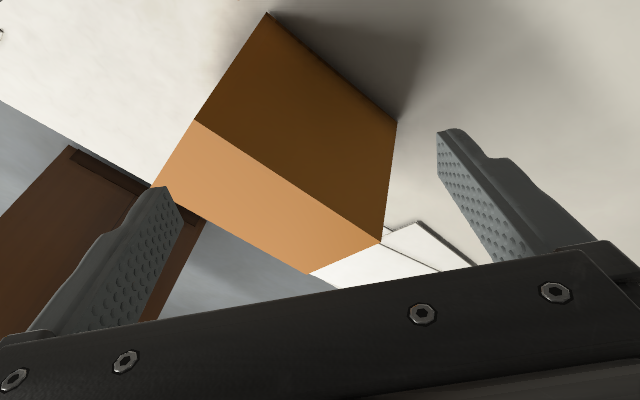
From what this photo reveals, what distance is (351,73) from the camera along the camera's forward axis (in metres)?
0.465

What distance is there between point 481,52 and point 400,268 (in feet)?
1.614

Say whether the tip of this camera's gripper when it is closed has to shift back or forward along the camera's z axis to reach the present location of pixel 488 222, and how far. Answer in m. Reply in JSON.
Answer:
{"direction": "back", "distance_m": 0.049}

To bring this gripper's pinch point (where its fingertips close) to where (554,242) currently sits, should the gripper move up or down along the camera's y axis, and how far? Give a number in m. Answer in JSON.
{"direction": "down", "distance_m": 0.018}

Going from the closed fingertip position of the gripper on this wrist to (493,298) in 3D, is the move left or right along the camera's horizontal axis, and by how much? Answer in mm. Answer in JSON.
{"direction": "right", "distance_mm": 35}

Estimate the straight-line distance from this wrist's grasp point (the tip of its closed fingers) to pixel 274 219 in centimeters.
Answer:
25.1

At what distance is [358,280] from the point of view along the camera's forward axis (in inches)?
34.40

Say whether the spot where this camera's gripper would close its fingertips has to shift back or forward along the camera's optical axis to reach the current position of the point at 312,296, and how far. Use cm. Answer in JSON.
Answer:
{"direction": "back", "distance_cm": 8.6}

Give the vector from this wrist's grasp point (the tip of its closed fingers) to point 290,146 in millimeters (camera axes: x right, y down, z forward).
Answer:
(-22, -45, 209)

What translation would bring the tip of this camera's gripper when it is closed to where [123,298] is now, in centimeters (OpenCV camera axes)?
(-5.3, 3.8, -4.1)

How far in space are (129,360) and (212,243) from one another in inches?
103.02

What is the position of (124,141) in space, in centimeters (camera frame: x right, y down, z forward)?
(-36.3, -10.9, 67.6)

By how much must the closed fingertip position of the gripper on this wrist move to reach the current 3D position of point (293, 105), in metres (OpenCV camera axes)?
(-0.021, -0.092, 0.237)

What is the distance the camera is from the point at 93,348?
0.066 metres

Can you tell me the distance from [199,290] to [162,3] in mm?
3230

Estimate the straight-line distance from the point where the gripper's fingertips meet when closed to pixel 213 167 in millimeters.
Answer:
221

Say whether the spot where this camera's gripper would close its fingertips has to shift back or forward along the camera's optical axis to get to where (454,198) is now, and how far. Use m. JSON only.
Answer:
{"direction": "back", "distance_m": 0.020}

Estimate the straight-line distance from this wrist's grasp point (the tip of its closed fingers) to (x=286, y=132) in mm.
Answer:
223

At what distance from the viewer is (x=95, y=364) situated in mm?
63

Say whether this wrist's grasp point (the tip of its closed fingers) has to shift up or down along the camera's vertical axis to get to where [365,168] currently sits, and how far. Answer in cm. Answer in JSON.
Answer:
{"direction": "up", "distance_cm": 2.8}
